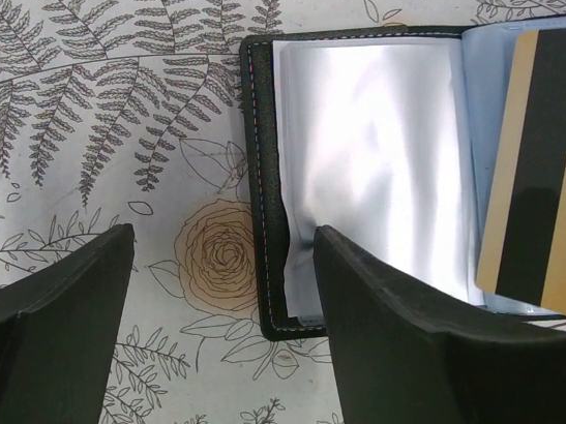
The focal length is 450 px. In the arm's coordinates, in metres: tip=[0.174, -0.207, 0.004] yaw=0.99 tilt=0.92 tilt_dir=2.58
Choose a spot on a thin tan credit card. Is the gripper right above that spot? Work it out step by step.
Thin tan credit card: at (565, 263)
Where the gripper would land: (225, 235)
Error right in the image ≈ 0.101 m
Error up in the image ≈ -0.006 m
Image right, in the arm's axes = (cos(yaw), sin(yaw)) = (cos(0.99), sin(0.99)) = (0.549, 0.836)
Image up, in the arm's axes = (-sin(yaw), cos(yaw)) = (-0.836, 0.549)
Move = error right × image right + error up × image up = 0.101 × (0.549, 0.836) + (-0.006) × (-0.836, 0.549) = (0.060, 0.081) m
Target = tip + move = (0.174, -0.207) + (0.060, 0.081) = (0.234, -0.126) m
Distance to move = √(0.060² + 0.081²) = 0.101 m
Lined up (within 0.02 m)? 0.101 ≥ 0.02, so no
